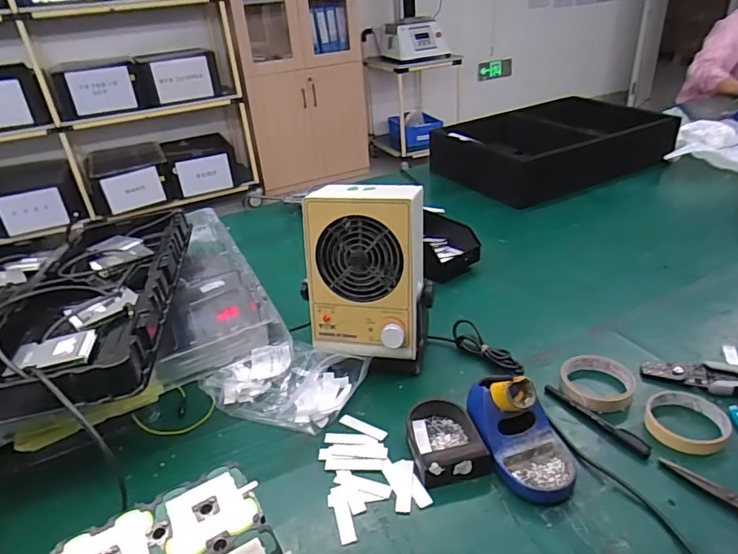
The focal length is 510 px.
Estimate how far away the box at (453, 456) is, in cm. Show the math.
Edge pixels: (434, 399), (458, 481)
True size: about 9.9 cm
Apparent size = sqrt((458 - 434)^2 + (481 - 399)^2) = 85 px
Depth = focal length * true size / apparent size = 510 * 9.9 / 85 = 59.4 cm
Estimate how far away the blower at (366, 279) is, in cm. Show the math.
Edge pixels: (402, 185), (403, 371)
True size: about 25.1 cm
Apparent size = sqrt((403 - 402)^2 + (371 - 185)^2) = 186 px
Depth = focal length * true size / apparent size = 510 * 25.1 / 186 = 68.8 cm
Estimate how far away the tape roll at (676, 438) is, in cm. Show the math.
Edge pixels: (644, 409), (730, 437)
True size: about 10.5 cm
Apparent size = sqrt((730 - 644)^2 + (437 - 409)^2) = 90 px
Depth = focal length * true size / apparent size = 510 * 10.5 / 90 = 59.5 cm
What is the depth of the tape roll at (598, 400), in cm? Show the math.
Edge pixels: (560, 384), (636, 384)
True size: about 9.8 cm
Apparent size = 636 - 560 = 76 px
Depth = focal length * true size / apparent size = 510 * 9.8 / 76 = 65.8 cm
